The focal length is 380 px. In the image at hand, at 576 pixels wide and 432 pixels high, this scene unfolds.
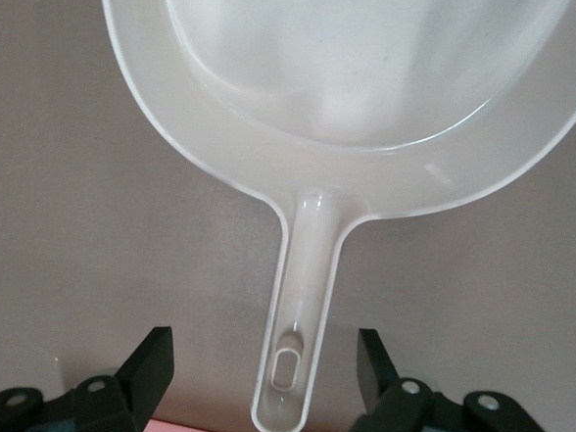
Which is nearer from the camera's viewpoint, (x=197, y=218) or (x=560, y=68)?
(x=560, y=68)

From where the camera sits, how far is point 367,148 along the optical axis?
8.53 inches

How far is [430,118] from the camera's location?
207 millimetres

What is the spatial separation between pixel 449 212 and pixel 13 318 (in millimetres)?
360

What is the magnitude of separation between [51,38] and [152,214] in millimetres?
119

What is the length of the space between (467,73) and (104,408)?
213 mm

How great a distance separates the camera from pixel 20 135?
9.68 inches

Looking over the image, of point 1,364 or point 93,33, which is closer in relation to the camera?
point 93,33

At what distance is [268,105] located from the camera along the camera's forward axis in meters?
0.21

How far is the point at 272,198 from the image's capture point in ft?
0.60

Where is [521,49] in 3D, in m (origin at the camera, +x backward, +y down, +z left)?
(-0.189, -0.084, -0.118)

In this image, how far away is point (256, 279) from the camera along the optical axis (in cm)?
28.1

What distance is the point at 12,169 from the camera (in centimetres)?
25.8

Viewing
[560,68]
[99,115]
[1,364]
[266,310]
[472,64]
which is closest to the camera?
[560,68]

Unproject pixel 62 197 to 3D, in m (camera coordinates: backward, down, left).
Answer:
(-0.264, -0.013, 0.158)

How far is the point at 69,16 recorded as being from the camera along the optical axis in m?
0.21

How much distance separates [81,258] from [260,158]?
17.7 cm

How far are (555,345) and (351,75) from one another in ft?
0.83

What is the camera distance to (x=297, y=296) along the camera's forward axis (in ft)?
0.67

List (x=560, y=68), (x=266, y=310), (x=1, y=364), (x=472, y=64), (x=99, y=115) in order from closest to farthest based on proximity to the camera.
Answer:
(x=560, y=68) < (x=472, y=64) < (x=99, y=115) < (x=266, y=310) < (x=1, y=364)

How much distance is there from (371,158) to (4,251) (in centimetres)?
28.4

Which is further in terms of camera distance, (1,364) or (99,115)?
(1,364)

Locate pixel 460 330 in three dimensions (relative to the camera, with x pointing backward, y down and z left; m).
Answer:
(-0.285, 0.086, -0.130)
